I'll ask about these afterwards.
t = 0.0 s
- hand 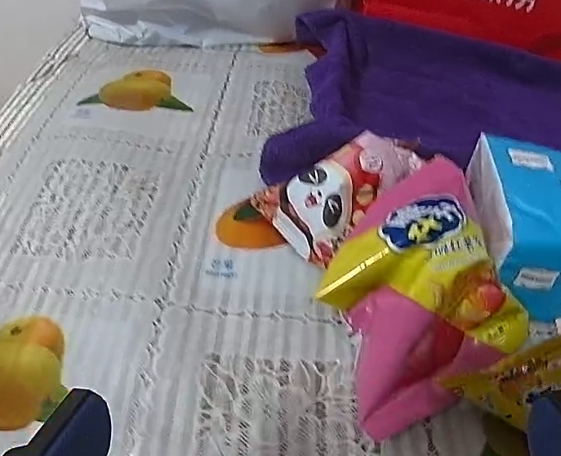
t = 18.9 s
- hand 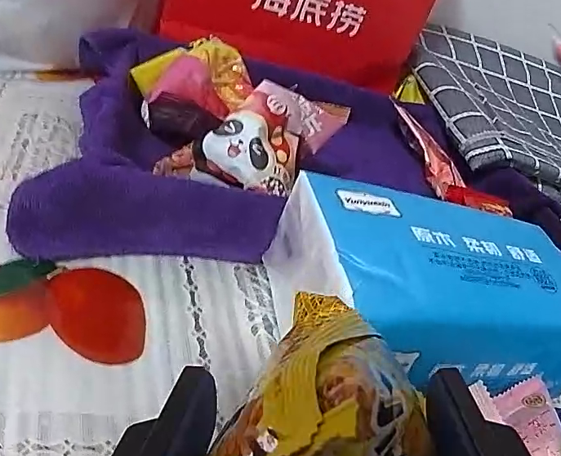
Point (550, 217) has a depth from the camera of 353 mm.
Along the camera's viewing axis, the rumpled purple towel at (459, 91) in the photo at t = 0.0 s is 410 mm out.
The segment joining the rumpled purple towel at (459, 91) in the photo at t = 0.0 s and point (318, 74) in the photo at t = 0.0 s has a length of 141 mm.
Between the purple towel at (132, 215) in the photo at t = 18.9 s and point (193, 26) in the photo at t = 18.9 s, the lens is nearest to the purple towel at (132, 215) in the photo at t = 18.9 s.
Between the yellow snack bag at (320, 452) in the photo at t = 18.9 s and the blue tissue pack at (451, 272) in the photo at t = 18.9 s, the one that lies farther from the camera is the blue tissue pack.
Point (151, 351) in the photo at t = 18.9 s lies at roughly 184 mm from the camera.
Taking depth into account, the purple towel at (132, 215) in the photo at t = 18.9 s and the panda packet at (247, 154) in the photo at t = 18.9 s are 67 mm apart.
